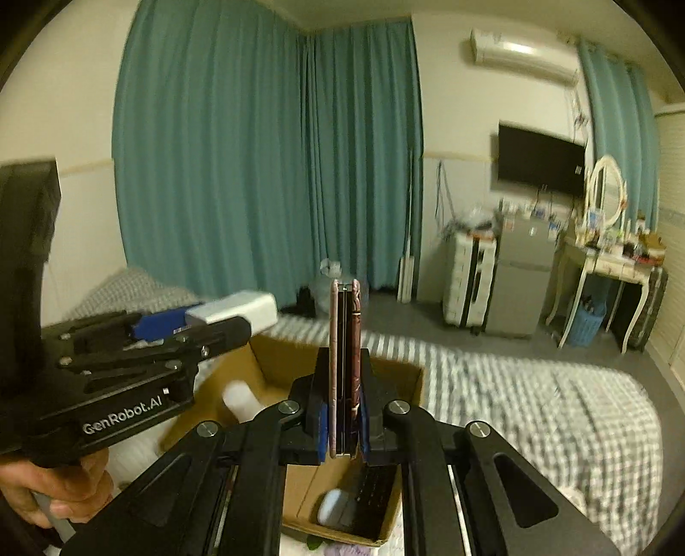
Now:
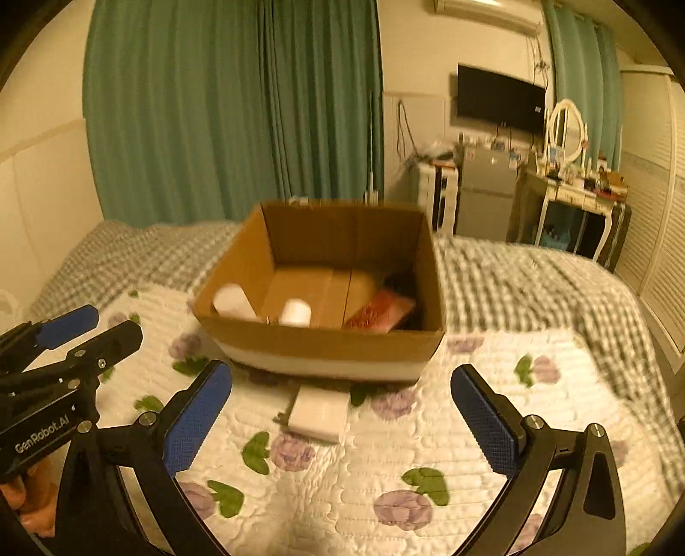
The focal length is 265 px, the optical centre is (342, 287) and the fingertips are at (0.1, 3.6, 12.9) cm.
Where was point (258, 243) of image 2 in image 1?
[246, 369]
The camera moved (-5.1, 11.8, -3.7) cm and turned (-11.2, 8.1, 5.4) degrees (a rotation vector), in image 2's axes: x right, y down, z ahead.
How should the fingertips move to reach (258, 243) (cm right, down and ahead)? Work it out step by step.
Same point in image 1: (246, 369)
Lens distortion: too large to triangulate
Estimated depth ~ 33.1 cm
Right of the camera ~ -11.0 cm
Down from the camera ~ -5.7 cm
Offset = (right, down, depth) - fingertips = (-11.0, -5.7, 33.1) - (0.1, 3.6, 12.9) = (-11.1, -9.3, 20.2) cm
Would closing now pinch that exact spot? no
